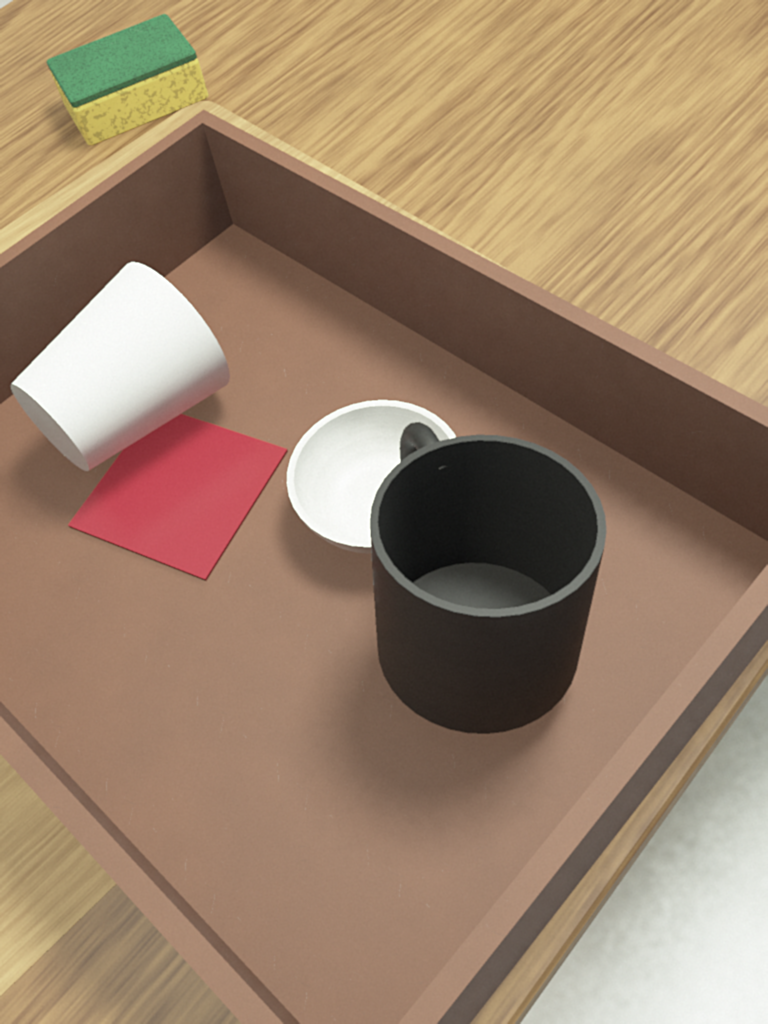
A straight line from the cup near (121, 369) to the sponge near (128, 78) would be 28.9 centimeters long.
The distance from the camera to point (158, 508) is 50.2 centimeters.
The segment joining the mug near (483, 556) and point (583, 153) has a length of 31.1 centimeters.
